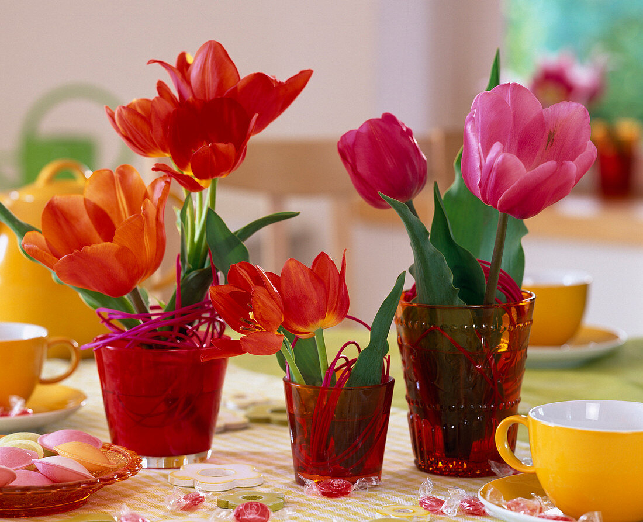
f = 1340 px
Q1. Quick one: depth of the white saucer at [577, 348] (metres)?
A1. 1.11

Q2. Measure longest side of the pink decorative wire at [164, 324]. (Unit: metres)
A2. 0.08

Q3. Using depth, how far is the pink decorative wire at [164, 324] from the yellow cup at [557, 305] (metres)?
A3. 0.43

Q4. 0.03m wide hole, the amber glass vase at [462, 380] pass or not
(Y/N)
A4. N

